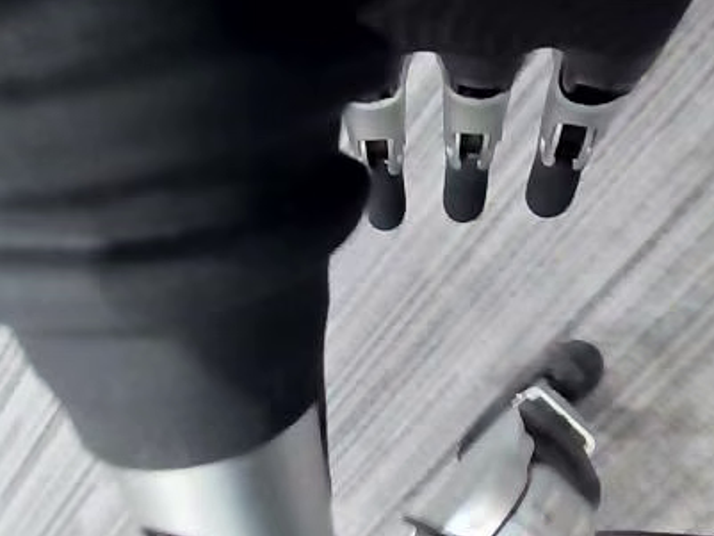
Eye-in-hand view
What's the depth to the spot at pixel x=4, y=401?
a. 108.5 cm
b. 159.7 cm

a

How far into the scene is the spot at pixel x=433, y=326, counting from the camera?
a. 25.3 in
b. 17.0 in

a

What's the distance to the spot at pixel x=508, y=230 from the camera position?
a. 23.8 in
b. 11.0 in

a

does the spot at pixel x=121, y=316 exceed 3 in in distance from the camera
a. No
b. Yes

a

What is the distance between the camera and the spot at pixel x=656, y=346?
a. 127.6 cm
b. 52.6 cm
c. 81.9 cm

b

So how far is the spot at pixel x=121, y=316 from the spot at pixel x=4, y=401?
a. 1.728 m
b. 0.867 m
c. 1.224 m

c

